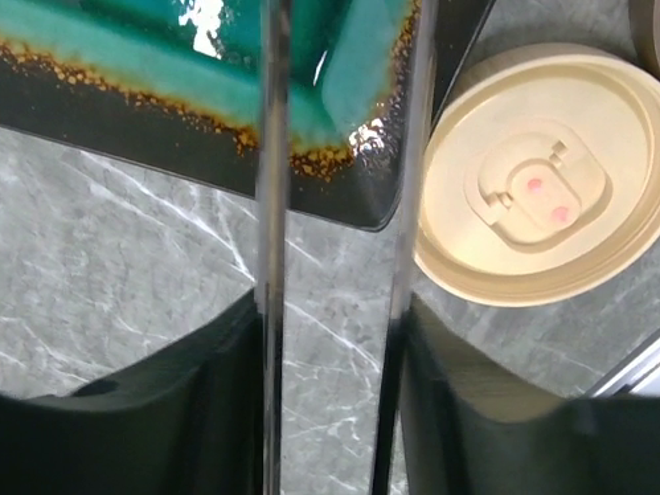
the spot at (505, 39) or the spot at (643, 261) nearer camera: the spot at (505, 39)
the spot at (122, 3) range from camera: 17.3 centimetres
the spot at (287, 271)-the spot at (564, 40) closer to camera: the spot at (564, 40)
